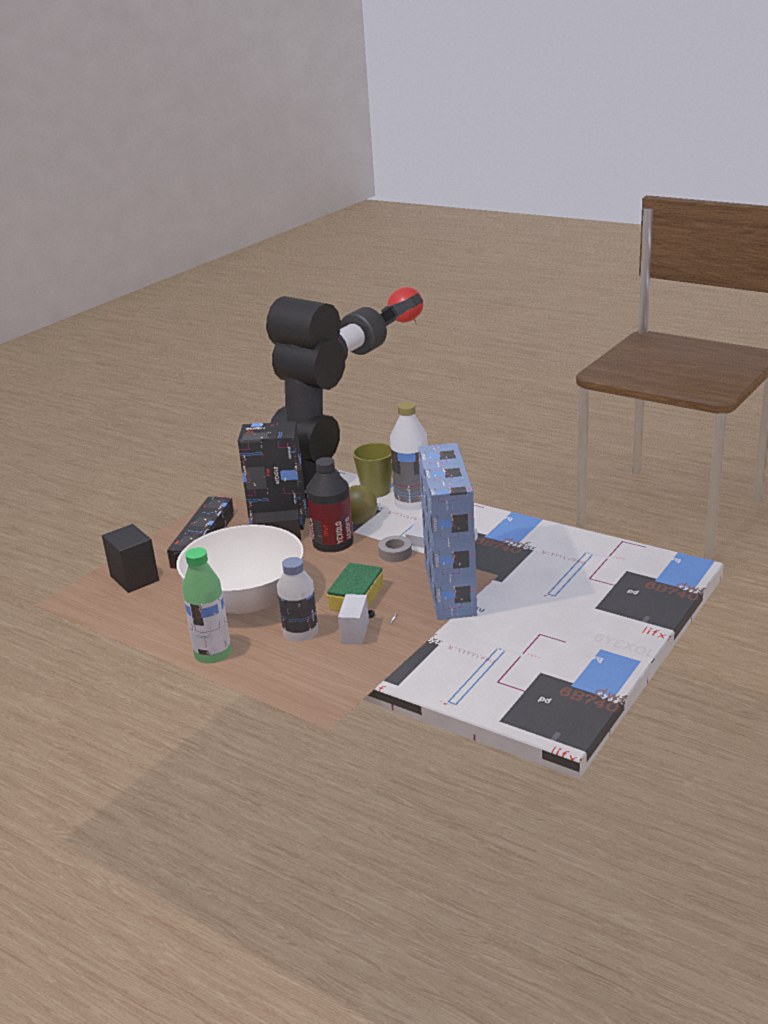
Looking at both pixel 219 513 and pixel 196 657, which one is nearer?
pixel 196 657

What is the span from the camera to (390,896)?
2.101 metres

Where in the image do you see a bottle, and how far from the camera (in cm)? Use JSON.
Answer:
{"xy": [297, 601], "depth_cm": 161.7}

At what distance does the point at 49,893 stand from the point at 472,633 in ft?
3.542

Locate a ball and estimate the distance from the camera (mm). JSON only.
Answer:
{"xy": [362, 503], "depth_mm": 1907}

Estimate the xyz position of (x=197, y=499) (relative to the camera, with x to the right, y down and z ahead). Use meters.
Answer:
(-0.586, -0.039, 3.560)

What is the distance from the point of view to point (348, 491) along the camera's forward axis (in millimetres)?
1844

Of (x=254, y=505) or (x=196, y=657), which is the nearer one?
(x=196, y=657)

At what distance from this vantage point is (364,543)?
1888 mm

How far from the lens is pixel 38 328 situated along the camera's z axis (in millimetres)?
5139

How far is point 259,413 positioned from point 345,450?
1.582ft

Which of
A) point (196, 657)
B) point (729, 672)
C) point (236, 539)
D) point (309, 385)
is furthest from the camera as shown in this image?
point (729, 672)

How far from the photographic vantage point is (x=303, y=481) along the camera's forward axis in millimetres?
2012

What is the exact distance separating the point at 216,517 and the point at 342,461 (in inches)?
71.68

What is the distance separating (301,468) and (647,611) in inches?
25.24

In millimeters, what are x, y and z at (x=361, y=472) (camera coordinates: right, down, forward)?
(-40, -70, 2005)

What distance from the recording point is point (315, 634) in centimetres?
166.1

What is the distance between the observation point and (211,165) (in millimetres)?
5787

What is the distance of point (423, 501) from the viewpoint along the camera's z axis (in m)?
1.718
